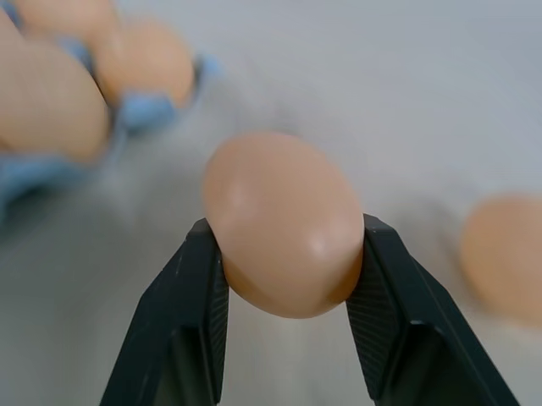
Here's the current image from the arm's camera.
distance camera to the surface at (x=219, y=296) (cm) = 6.8
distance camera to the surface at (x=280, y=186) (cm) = 7.3
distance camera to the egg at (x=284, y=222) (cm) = 7.0
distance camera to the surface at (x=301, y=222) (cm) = 7.0
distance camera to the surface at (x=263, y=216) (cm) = 7.1
